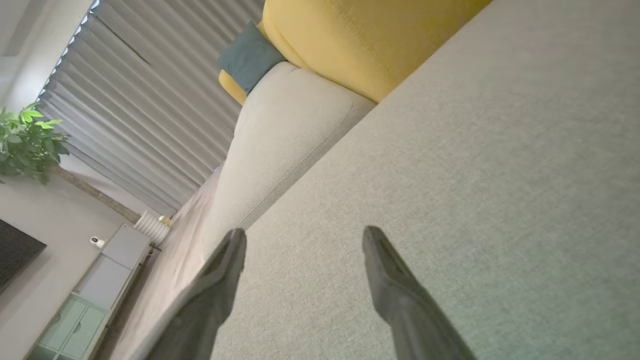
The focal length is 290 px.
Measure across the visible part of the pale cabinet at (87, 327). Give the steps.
Physical span ≈ 36.0 cm
Edges: (60, 309), (102, 338)
Span in the image = √((102 − 60)² + (338 − 309)²) = 51 px
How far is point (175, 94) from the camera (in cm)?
340.9
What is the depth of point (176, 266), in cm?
228.3
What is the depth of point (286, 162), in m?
0.635
